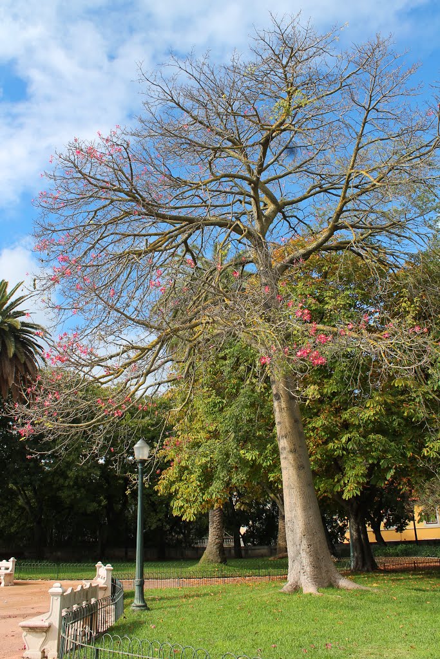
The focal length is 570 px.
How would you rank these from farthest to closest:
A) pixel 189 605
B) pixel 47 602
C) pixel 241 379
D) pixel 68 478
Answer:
pixel 68 478
pixel 241 379
pixel 47 602
pixel 189 605

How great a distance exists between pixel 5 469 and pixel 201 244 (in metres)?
22.4

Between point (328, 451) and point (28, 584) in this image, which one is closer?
point (328, 451)

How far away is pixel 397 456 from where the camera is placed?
48.0ft

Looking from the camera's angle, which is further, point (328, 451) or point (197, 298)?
point (328, 451)

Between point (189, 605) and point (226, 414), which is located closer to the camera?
point (189, 605)

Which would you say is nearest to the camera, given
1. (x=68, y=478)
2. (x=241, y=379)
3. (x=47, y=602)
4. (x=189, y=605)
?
(x=189, y=605)

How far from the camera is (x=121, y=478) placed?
1495 inches

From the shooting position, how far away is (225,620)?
9969 millimetres

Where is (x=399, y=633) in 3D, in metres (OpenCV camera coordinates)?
(2.72, 4.60, 8.63)

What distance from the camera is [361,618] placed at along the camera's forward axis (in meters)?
9.76

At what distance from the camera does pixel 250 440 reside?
54.6 ft

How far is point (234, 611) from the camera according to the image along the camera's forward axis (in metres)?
10.8

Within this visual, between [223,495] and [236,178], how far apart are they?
9607 mm

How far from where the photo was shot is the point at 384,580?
1560 centimetres

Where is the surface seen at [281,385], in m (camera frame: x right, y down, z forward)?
(1.43, 1.30, 13.19)

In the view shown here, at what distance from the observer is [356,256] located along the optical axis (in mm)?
17406

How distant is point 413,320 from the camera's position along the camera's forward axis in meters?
14.5

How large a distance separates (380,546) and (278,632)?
32.2 meters

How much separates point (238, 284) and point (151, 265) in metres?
1.94

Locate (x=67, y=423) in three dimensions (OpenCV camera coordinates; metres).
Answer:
(-3.17, 1.96, 11.84)

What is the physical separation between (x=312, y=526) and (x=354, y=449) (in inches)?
121

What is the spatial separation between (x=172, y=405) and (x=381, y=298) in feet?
23.4
